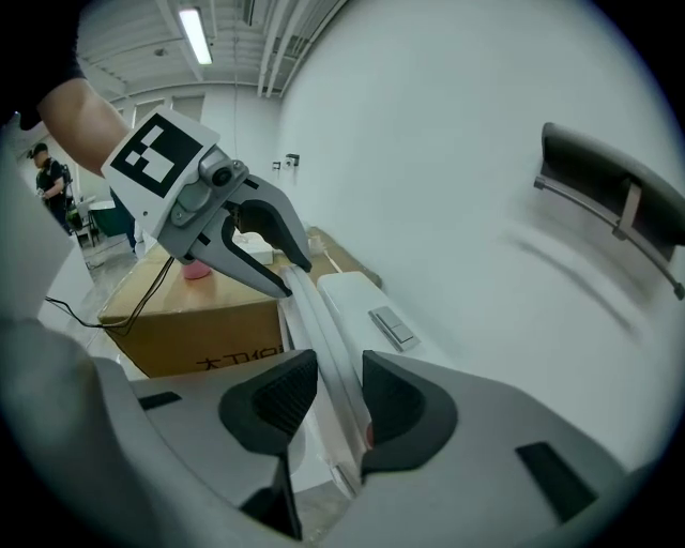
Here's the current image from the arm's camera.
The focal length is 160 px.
How far apart are the spot at (485, 208) and the spot at (489, 267) in real space, point to point (cm)?

11.8 cm.

I'm trying to figure out if the spot at (485, 208) or the spot at (267, 369) is closer to the camera. Which?

The spot at (267, 369).

Distance of the spot at (207, 282) from the lens (cm)?

38.7 cm.

Estimate the true distance between the spot at (473, 259) and the spot at (379, 178). Report lengths in cm.

38.7 cm.

Please tell me the depth of the spot at (216, 301) as seen from the camera. Report lengths in cm.

33.7 cm.

What distance separates the spot at (489, 267) from the camera (cm)?

25.4 cm.

Would you say the spot at (473, 259) or the spot at (379, 178) is farther from the camera?

The spot at (379, 178).

How far is the spot at (207, 282) from the spot at (267, 369) (cm)?

47.4 cm.

